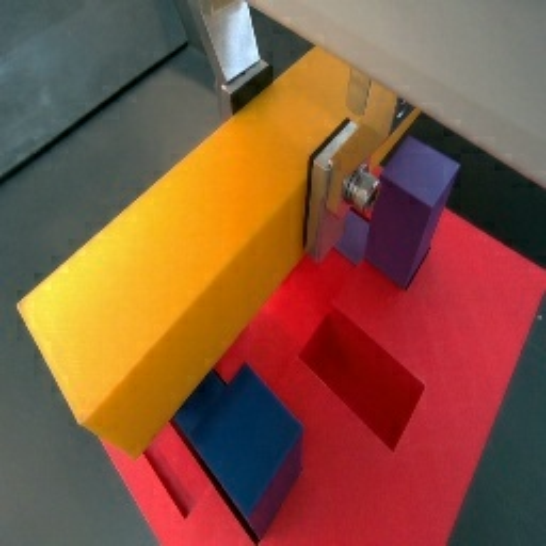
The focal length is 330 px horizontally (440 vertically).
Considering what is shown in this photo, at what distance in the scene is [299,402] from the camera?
178mm

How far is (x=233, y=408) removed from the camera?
123mm

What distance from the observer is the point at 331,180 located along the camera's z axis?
0.11 meters

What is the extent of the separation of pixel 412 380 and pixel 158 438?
0.468 ft

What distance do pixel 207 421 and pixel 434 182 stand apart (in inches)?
5.45

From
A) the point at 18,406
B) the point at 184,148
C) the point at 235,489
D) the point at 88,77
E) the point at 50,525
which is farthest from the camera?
the point at 88,77

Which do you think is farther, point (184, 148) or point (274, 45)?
point (274, 45)

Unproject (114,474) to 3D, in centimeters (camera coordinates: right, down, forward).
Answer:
(-10.2, 10.1, 21.9)

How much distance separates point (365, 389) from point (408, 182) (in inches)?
4.18

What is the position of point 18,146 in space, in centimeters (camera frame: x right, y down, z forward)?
(-27.6, -10.5, 36.5)

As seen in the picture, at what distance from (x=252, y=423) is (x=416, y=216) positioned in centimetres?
11.4

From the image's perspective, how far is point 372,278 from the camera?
0.21m

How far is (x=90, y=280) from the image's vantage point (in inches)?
3.75

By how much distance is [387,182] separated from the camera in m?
0.17

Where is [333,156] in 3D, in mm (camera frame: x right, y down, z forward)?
(21, -28, 106)

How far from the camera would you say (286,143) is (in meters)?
0.12

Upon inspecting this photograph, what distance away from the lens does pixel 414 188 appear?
6.58 inches

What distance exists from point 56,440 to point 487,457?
11.37 inches

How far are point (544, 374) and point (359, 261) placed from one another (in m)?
0.14

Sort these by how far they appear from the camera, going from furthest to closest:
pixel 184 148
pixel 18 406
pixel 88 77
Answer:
pixel 88 77, pixel 184 148, pixel 18 406

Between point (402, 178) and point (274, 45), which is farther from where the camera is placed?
point (274, 45)

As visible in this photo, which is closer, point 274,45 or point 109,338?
point 109,338

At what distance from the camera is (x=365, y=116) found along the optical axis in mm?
113
